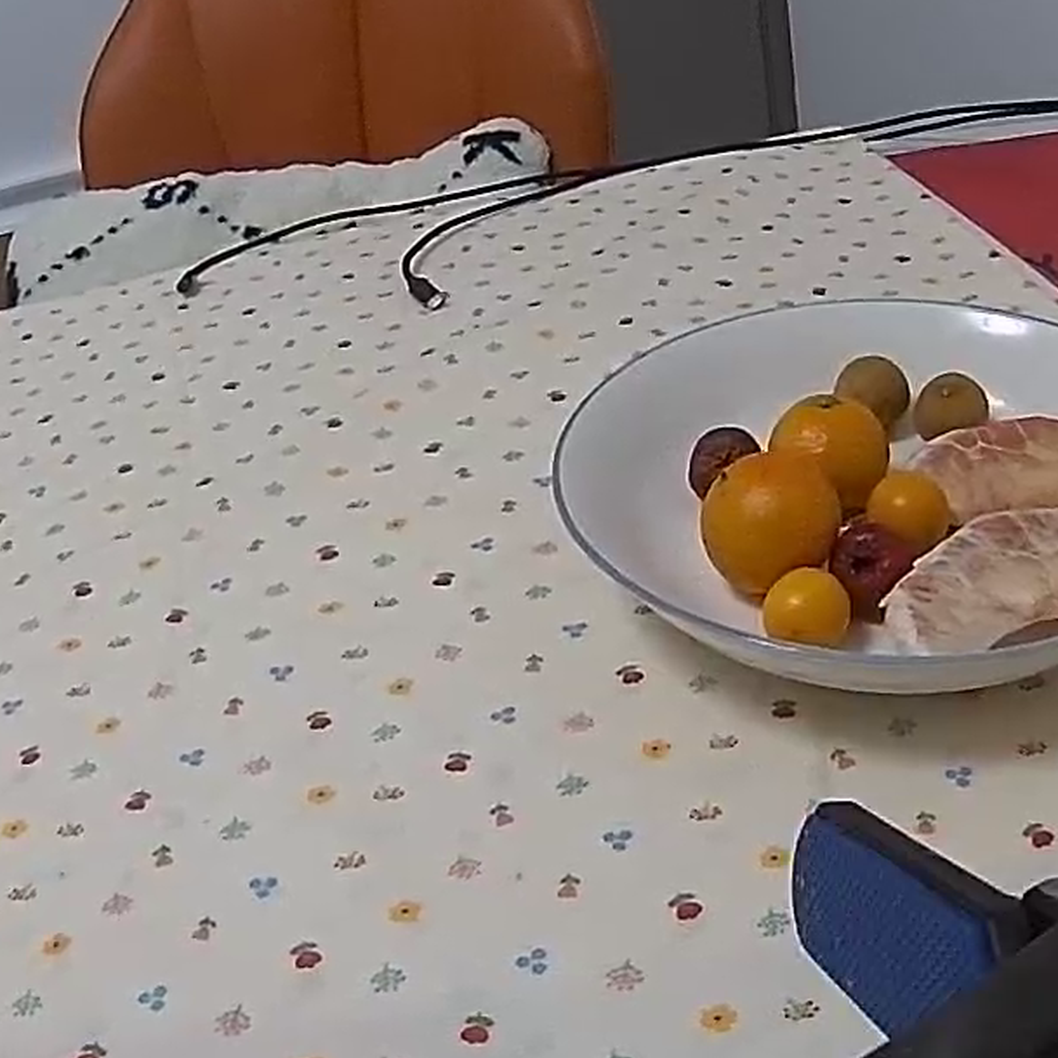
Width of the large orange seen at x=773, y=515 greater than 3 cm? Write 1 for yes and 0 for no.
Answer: 1
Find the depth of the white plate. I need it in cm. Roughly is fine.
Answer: Maybe 40 cm.
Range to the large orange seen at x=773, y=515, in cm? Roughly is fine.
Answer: The large orange seen at x=773, y=515 sits about 36 cm away.
